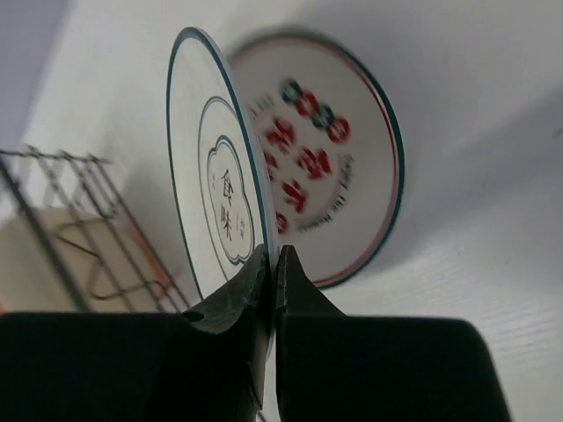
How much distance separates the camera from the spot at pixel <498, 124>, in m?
approx. 0.168 m
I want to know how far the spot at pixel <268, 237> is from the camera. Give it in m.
approx. 0.132 m
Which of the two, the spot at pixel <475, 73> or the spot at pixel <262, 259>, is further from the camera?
the spot at pixel <475, 73>
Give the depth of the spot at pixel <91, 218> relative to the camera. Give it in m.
approx. 0.344 m
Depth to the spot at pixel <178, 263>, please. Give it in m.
approx. 0.348 m
